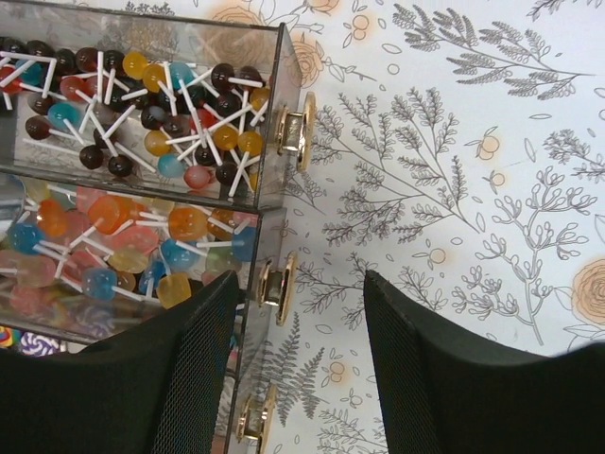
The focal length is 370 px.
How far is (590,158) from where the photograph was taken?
203 mm

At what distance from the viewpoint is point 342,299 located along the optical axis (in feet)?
0.749

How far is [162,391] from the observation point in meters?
0.073

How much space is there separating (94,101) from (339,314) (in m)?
0.193

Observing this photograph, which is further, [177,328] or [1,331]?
[1,331]

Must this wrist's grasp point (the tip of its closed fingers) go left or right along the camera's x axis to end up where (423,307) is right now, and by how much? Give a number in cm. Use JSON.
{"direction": "right", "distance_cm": 3.5}

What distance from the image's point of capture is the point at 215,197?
0.712 feet

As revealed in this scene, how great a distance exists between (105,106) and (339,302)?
0.182 m

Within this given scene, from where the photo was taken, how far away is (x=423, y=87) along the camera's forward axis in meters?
0.210

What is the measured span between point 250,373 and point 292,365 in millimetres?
41

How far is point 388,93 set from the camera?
0.212m

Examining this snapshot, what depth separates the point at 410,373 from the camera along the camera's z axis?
0.085 m

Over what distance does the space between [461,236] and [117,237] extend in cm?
20.6

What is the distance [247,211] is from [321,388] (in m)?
0.135

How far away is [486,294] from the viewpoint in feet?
0.714

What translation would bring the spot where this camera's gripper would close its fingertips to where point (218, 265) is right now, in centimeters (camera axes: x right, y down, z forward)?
(-4.9, 0.1, 7.5)

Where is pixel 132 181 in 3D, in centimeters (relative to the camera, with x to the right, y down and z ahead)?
(-10.3, -3.0, 22.3)

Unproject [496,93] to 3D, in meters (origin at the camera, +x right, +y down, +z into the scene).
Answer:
(0.108, -0.077, 0.205)

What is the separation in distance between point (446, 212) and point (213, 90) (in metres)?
0.152

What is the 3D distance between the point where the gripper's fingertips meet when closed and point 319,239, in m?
0.079

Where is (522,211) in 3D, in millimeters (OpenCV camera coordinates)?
(125, -11, 210)

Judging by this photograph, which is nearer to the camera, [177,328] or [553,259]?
[177,328]

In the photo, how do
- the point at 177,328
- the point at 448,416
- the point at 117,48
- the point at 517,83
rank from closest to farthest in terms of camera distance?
the point at 448,416 < the point at 177,328 < the point at 517,83 < the point at 117,48

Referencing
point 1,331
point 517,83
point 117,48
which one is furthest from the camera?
point 1,331

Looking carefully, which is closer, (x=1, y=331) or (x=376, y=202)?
(x=376, y=202)

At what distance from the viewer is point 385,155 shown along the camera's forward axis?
0.216 meters

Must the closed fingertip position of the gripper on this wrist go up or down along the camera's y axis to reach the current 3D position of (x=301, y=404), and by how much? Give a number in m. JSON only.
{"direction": "down", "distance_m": 0.093}
